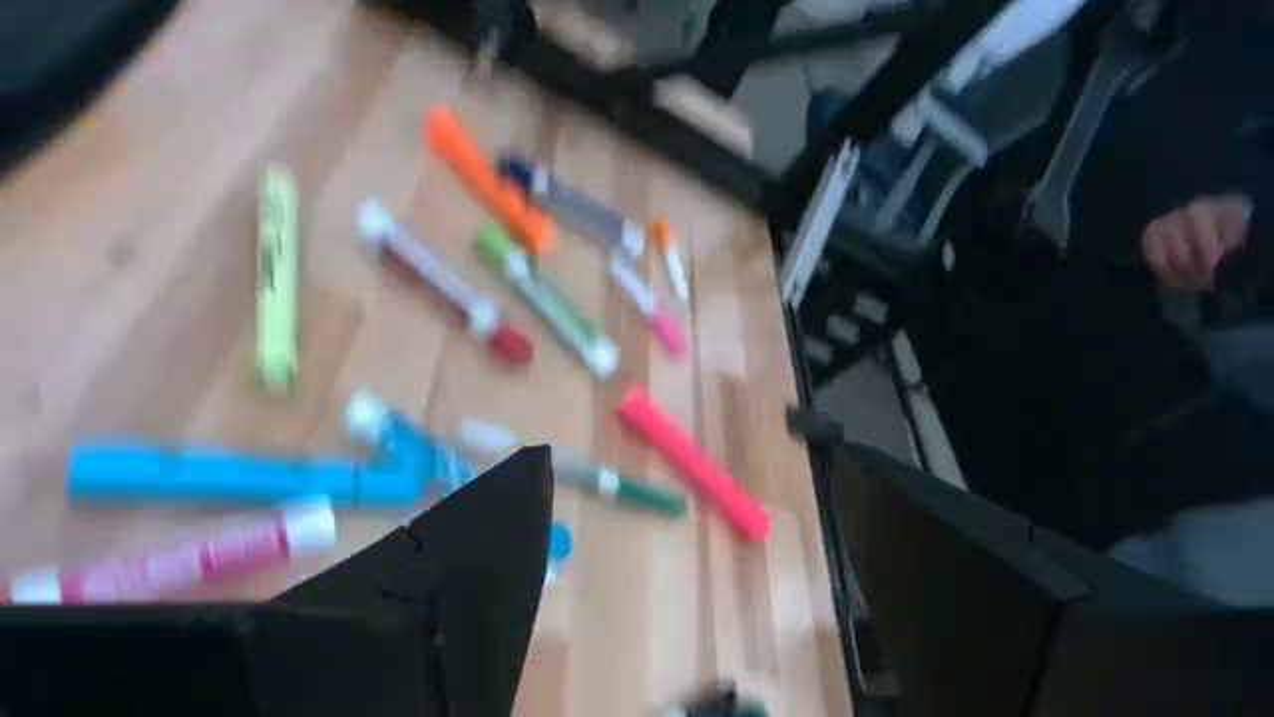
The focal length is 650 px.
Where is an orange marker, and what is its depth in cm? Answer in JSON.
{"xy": [448, 140], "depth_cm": 43.2}
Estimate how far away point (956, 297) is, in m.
0.732
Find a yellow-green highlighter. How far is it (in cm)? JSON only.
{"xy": [275, 222], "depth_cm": 31.5}
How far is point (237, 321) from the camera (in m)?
0.294
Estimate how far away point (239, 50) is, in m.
0.388
